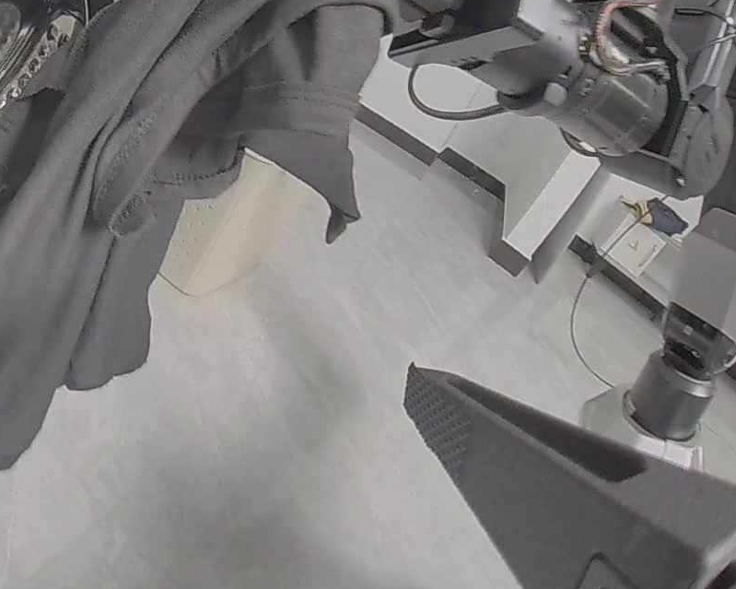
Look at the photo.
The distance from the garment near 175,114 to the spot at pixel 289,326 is 93 cm.
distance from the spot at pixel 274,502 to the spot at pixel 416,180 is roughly 188 cm
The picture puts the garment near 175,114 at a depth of 16 cm.
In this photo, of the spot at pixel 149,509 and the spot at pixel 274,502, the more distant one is the spot at pixel 274,502.
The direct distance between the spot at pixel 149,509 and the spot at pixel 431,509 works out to 53 cm.
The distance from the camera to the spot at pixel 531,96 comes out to 25 cm.
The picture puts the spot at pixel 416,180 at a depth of 238 cm.
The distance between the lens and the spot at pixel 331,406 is 98 cm.
